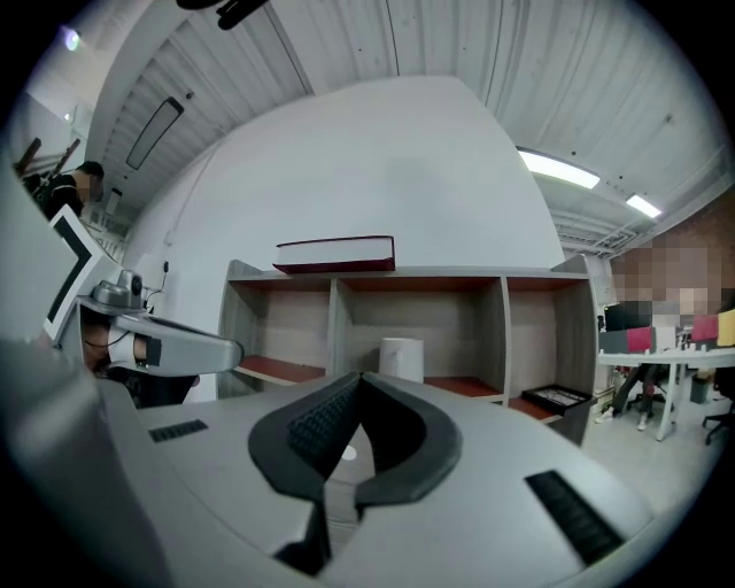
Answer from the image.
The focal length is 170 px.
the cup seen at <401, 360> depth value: 27.7 centimeters
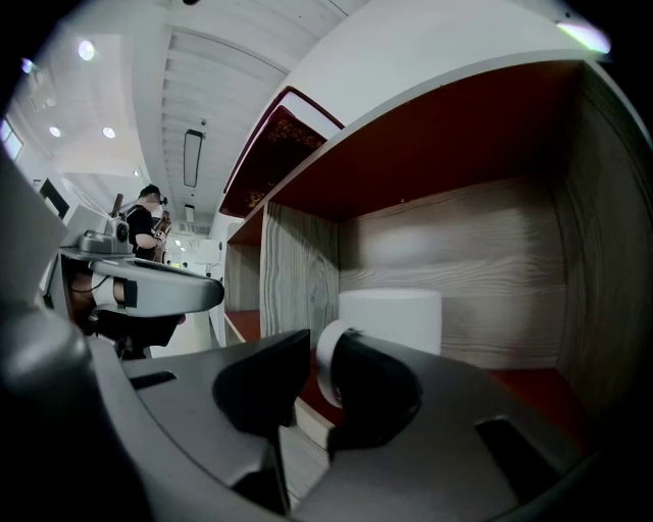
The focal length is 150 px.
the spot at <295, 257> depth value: 20.4 centimeters
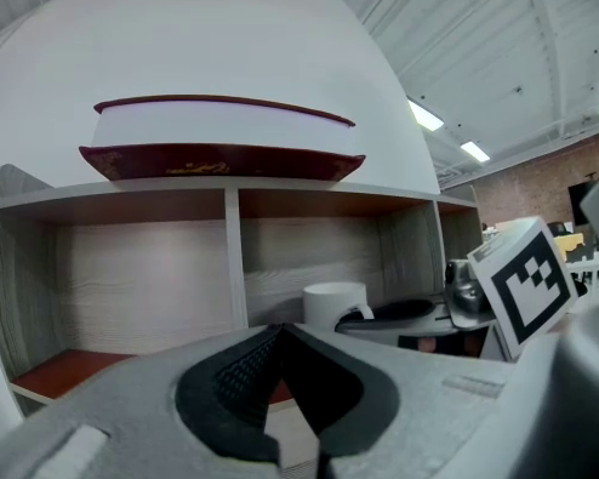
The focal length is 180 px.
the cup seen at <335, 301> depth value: 19.9 centimeters
